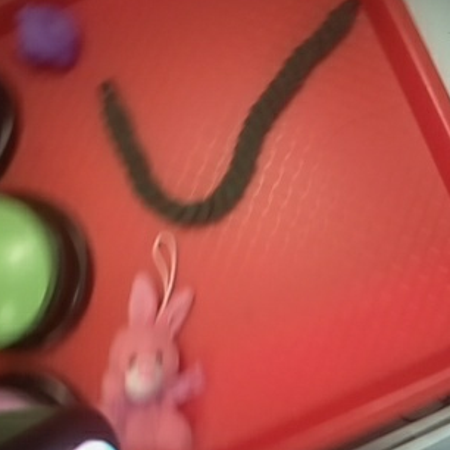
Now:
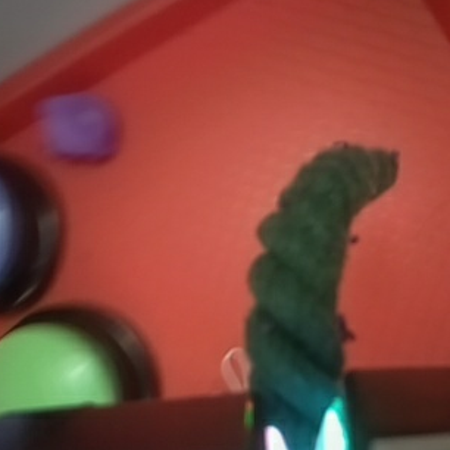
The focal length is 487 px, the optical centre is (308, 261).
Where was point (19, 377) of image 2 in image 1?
out of view
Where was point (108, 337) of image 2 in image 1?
[51, 215]
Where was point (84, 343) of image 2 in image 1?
[30, 213]
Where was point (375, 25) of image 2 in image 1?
out of view
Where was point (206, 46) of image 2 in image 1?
out of view
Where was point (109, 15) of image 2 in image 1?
out of view
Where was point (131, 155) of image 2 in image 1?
[88, 68]
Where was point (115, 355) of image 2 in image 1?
[56, 229]
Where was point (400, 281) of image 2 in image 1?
[308, 186]
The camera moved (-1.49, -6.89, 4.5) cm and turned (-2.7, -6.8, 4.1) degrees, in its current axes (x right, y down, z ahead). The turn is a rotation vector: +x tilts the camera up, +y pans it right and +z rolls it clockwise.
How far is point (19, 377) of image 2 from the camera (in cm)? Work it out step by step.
Same point in image 1: out of view, so can't triangulate
Depth ≈ 23.3 cm
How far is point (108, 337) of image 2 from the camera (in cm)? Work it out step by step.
Same point in image 1: (51, 215)
Lens distortion: too large to triangulate
Depth ≈ 24.4 cm
